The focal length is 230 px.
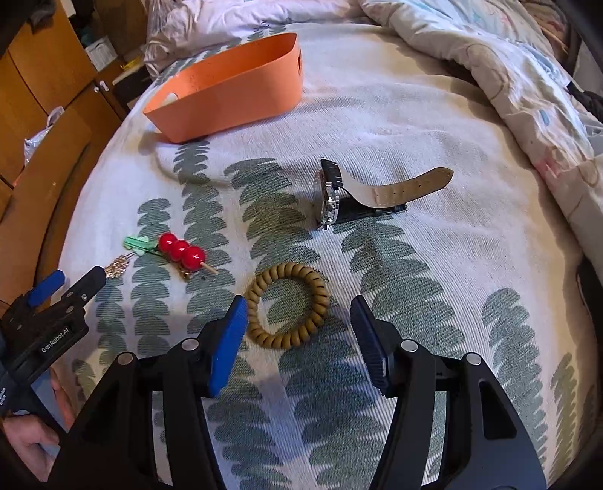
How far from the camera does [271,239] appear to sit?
16.6 cm

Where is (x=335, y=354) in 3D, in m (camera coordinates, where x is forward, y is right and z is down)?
(0.117, 0.021, 0.062)

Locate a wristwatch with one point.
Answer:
(339, 198)

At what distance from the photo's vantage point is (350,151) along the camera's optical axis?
17.5cm

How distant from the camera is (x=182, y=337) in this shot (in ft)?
0.479

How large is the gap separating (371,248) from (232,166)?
133 mm

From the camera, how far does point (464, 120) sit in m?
0.184

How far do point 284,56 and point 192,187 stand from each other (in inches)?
6.05

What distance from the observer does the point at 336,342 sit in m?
0.121

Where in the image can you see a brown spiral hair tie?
[288,305]

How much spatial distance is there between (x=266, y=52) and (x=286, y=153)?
19.9 cm

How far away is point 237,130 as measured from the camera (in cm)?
23.3

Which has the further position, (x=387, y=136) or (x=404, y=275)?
(x=387, y=136)

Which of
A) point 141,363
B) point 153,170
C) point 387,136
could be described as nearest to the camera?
point 141,363

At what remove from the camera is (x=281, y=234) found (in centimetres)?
16.6

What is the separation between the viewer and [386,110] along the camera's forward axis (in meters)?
0.207

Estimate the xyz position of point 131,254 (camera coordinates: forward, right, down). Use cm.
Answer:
(18.9, -16.5, 1.2)

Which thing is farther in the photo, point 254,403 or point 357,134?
point 357,134

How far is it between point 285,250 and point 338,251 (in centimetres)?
3.6
